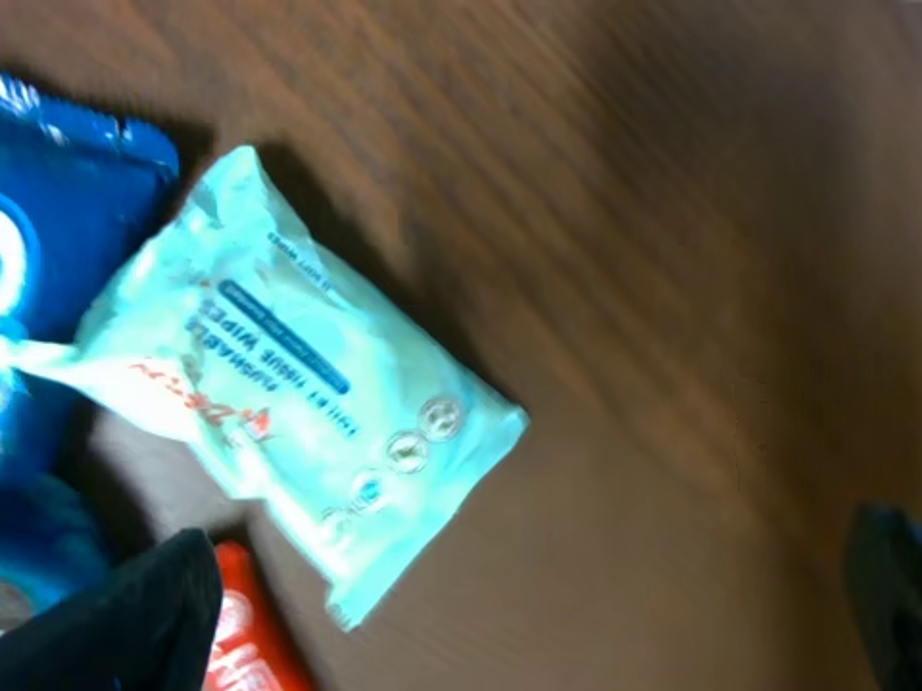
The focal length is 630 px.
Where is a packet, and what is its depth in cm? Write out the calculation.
Location: (248, 352)
Edges: (133, 257), (428, 541)
Apparent size = sqrt((428 - 133)**2 + (541 - 257)**2) = 409 px
Physical size ~ 11.8 cm
Distance from the camera = focal length * physical size / apparent size = 630 * 11.8 / 409 = 18.2 cm
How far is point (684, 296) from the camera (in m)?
0.239
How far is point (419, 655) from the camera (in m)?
0.223
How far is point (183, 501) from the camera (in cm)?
19.7
